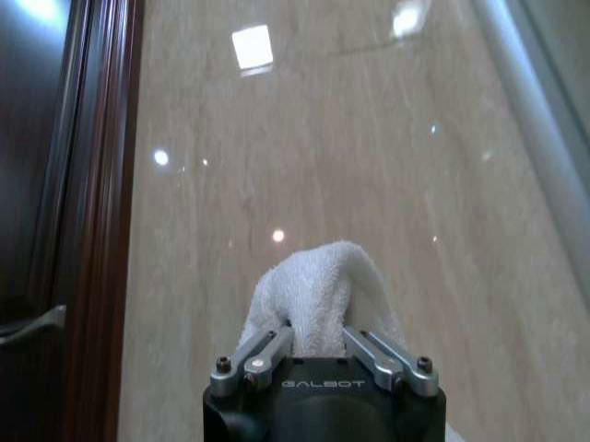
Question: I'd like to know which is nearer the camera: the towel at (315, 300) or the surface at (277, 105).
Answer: It looks like the towel at (315, 300) is nearer.

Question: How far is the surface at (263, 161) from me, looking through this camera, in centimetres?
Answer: Close to 37.2 cm.

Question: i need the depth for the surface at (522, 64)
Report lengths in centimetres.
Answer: Close to 35.9 cm.

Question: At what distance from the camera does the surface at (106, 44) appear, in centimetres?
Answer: It's 43.1 cm away.

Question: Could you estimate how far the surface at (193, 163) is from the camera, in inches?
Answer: I'd say 14.9 in.

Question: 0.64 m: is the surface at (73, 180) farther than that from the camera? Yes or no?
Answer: No.

